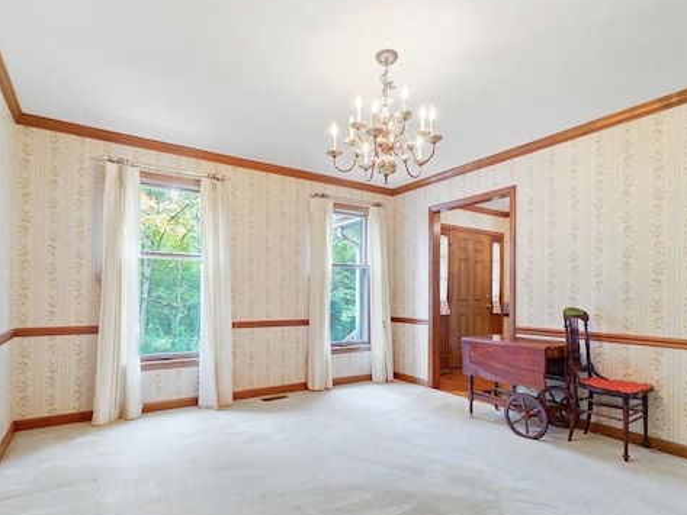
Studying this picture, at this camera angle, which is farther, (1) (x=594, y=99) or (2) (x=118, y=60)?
(1) (x=594, y=99)

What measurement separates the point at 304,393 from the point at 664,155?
3736 mm

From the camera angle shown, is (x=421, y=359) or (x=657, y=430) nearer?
(x=657, y=430)

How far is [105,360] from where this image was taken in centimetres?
325

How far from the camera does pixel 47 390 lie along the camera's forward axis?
10.3 ft

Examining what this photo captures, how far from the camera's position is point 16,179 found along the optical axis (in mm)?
3154

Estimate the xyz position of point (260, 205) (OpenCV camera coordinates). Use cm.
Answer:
(-91, -54, 436)

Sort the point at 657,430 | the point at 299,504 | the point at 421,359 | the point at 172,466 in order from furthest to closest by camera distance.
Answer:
the point at 421,359 → the point at 657,430 → the point at 172,466 → the point at 299,504

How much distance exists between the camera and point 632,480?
2.36m

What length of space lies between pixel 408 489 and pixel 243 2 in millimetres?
2689

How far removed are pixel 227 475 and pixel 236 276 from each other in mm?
2198

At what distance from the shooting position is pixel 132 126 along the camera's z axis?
3.46 meters

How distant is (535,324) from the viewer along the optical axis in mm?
3774

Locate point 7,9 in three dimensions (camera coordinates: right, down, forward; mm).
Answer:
(-1703, -1245, 2070)

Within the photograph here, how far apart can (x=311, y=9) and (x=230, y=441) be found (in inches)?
110

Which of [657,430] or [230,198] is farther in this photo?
[230,198]

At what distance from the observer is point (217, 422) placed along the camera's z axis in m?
3.28

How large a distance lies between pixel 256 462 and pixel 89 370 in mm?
1869

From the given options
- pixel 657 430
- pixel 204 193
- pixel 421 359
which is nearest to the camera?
pixel 657 430

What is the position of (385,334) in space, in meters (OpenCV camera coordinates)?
(0.51, 0.98, 4.98)

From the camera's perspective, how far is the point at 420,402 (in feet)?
13.3

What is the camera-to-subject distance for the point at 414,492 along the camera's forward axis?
7.03 feet

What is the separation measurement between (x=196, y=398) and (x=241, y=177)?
7.58ft
